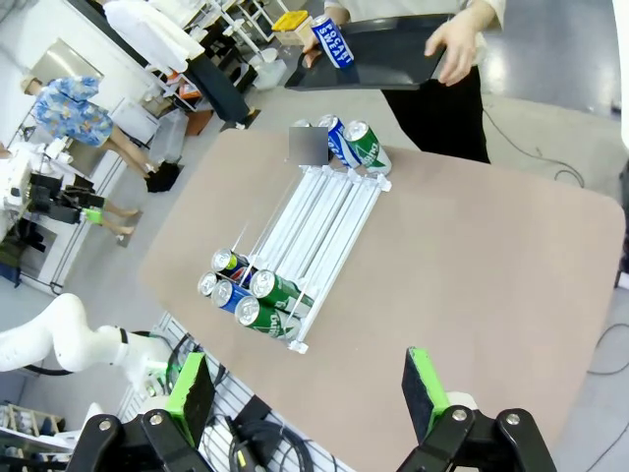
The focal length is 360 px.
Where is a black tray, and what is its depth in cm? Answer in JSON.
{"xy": [387, 46], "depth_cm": 67.4}
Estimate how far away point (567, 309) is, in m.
0.445
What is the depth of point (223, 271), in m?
0.692
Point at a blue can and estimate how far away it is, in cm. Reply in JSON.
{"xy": [326, 31], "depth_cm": 65.4}
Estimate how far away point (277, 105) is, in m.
2.693
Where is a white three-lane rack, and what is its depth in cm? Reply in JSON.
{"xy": [305, 245], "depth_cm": 75.4}
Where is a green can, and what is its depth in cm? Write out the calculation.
Position in the image: (359, 135)
Edge pixels: (357, 156), (378, 141)
Size in pixels = sqrt((378 - 357)^2 + (156 - 141)^2) = 26 px
True size: about 5.0 cm
Distance from the camera = focal length * true size / size in pixels = 360 * 5.0 / 26 = 69.2 cm
